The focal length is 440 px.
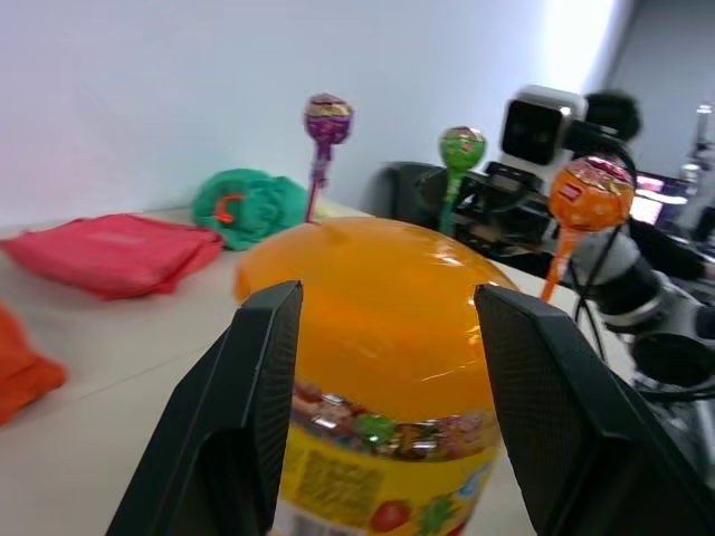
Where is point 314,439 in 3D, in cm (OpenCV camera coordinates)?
(-1.4, 6.1, 15.8)

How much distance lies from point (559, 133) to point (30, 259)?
547mm

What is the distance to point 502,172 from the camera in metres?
0.305

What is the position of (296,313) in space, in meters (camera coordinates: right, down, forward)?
(-0.014, 0.011, 0.111)

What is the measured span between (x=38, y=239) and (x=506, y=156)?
546 mm

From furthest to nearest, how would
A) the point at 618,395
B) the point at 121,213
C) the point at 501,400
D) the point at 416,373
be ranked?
1. the point at 121,213
2. the point at 416,373
3. the point at 501,400
4. the point at 618,395

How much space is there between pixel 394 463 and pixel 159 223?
2.075 ft

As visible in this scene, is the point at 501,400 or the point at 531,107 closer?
the point at 501,400

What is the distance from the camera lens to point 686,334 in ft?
1.179

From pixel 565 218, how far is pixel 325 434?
0.463 feet

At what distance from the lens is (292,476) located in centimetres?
16.7

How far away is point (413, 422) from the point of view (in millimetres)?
154

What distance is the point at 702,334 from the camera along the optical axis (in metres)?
0.357

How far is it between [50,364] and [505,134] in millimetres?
376

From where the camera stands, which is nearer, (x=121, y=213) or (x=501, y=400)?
(x=501, y=400)

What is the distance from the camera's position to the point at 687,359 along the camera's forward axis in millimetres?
368

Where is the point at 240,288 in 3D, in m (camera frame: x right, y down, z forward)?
(-0.052, 0.009, 0.203)

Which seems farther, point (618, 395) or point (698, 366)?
point (698, 366)

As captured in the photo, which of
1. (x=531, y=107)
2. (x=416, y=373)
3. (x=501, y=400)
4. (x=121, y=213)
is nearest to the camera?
(x=501, y=400)

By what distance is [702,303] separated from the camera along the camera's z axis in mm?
364

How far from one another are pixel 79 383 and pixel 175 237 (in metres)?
0.297

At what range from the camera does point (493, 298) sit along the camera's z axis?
3.74 inches

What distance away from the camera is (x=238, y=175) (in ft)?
2.576
